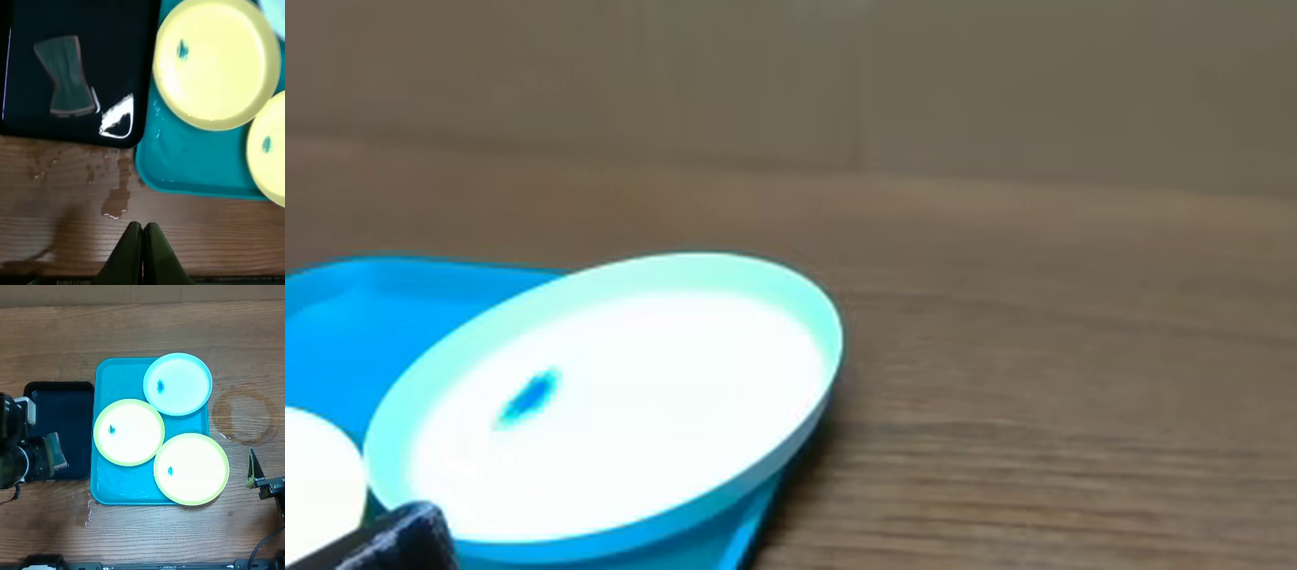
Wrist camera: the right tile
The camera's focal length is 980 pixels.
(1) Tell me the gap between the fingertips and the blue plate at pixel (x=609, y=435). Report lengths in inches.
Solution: Right now, the blue plate at pixel (x=609, y=435) is 13.0 inches from the gripper tips.
